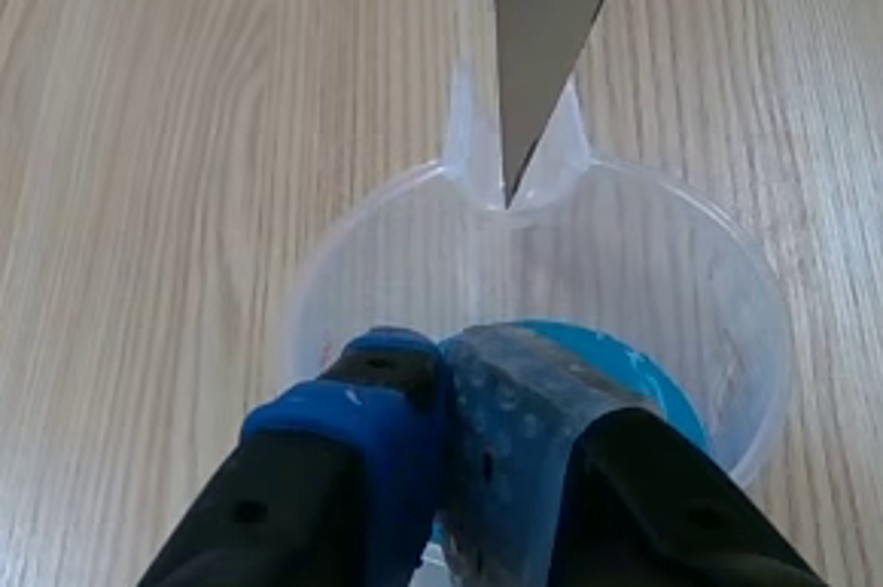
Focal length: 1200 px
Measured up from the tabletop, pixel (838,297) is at 0.0 centimeters.
